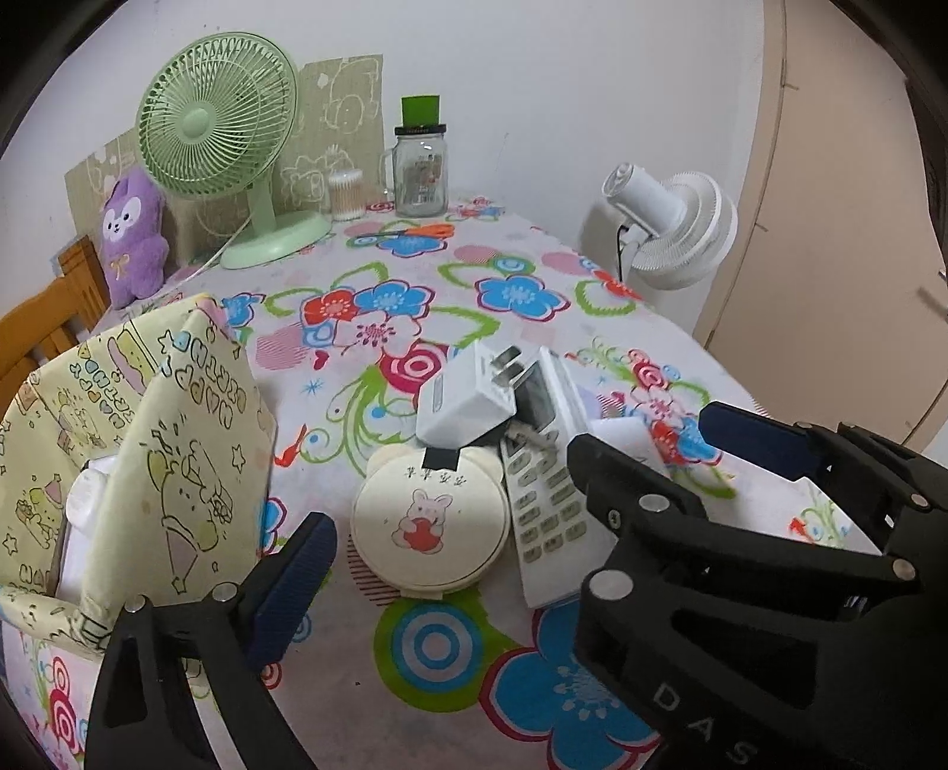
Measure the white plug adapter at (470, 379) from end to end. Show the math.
Physical span ≈ 5.5 cm
Edges: (460, 448), (477, 341)
Span in pixels = sqrt((477 - 460)^2 + (448 - 341)^2) = 108 px
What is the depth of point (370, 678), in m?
0.115
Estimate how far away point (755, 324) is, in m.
0.894
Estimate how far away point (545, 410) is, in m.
0.165
